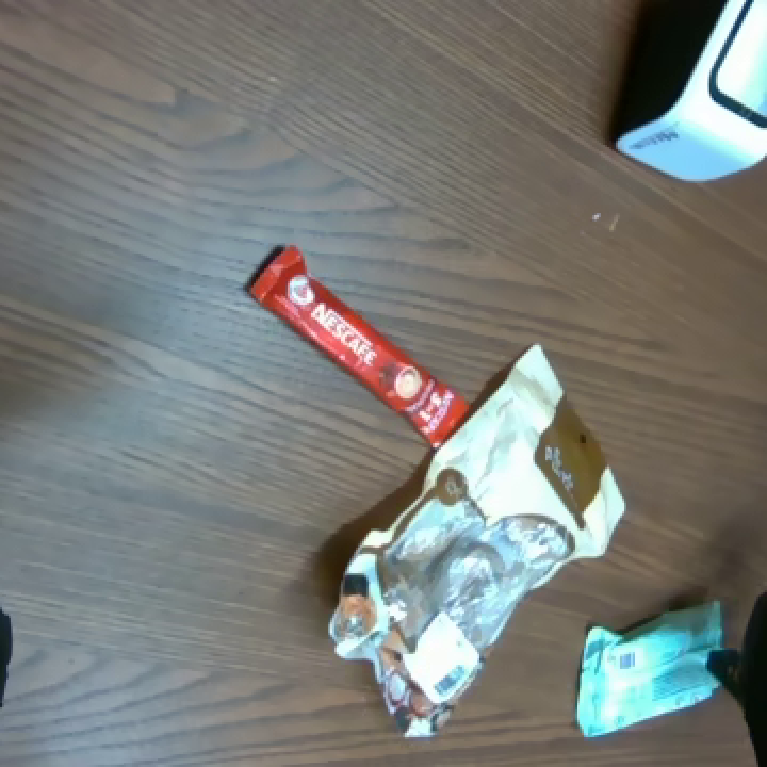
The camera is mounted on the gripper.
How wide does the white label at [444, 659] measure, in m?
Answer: 0.039 m.
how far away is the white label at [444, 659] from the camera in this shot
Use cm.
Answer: 41.7 cm.
